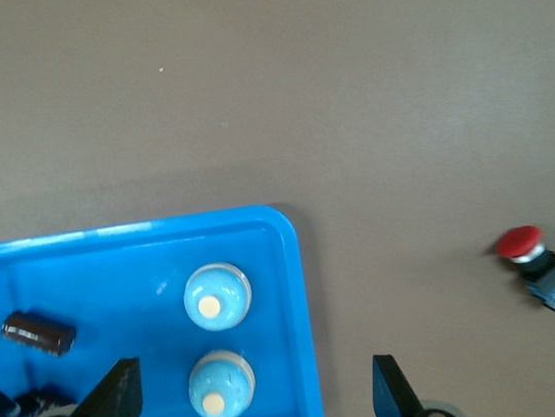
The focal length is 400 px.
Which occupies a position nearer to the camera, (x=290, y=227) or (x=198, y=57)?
(x=290, y=227)

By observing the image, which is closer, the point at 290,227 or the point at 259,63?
the point at 290,227

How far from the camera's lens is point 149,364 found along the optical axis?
1.312 ft

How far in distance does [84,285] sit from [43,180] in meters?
0.11

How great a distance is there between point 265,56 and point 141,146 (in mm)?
148

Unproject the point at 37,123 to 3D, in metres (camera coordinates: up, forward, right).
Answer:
(0.084, 0.396, -0.240)

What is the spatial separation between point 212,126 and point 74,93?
14.1cm

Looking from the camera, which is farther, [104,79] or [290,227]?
[104,79]

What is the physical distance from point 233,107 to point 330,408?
1.025ft

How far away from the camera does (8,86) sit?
396 millimetres

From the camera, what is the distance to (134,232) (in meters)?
0.36

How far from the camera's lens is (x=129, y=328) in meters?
0.40

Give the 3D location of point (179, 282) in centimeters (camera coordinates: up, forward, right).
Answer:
(-7.4, 39.2, -9.7)

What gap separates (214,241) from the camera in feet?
1.27

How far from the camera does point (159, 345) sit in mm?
398

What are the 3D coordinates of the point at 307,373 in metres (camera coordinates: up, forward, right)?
(-0.152, 0.357, 0.027)

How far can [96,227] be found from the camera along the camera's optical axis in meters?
0.40

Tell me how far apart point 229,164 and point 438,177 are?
198 millimetres

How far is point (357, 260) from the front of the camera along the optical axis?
0.38m

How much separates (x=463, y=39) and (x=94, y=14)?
1.146 feet

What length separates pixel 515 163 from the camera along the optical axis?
0.36 metres
